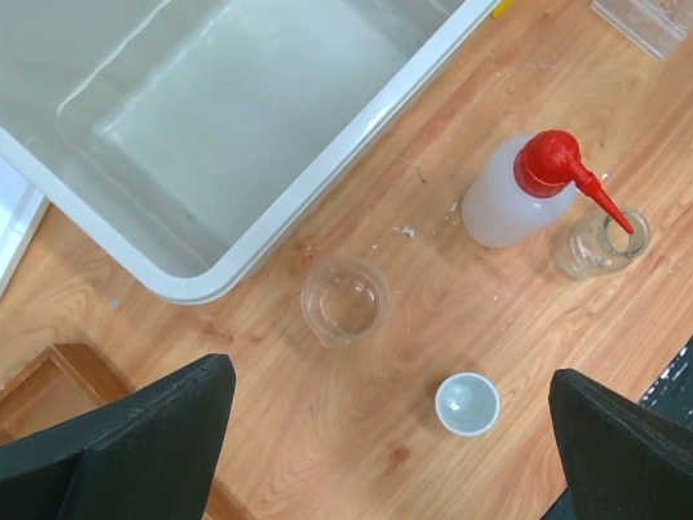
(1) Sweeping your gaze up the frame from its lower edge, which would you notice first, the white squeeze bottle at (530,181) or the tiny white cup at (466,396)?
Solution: The tiny white cup.
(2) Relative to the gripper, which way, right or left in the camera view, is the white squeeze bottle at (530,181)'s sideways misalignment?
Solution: Right.
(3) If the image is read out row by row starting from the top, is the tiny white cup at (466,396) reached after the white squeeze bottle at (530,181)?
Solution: Yes.
